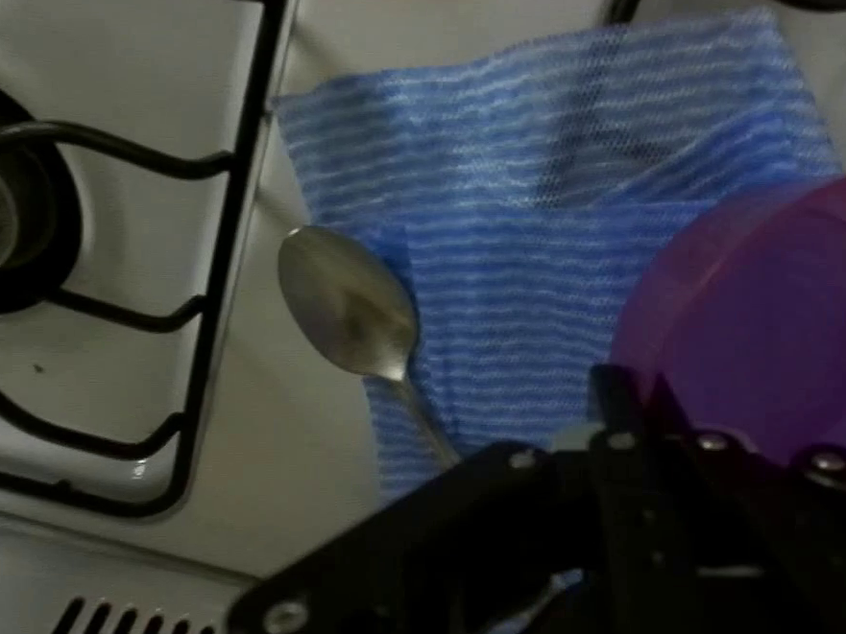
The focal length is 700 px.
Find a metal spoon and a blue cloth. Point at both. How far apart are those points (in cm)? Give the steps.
Metal spoon: at (346, 296), depth ≈ 25.6 cm
Blue cloth: at (516, 167), depth ≈ 23.8 cm
Gap across the image ≈ 7.5 cm
Depth gap = 25.6 - 23.8 = 1.8 cm
Distance = √(gap across the image² + depth gap²) = √(7.5² + 1.8²) = 7.7 cm
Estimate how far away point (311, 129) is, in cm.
24.4
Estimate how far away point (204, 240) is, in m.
0.283
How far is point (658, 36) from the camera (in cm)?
21.5
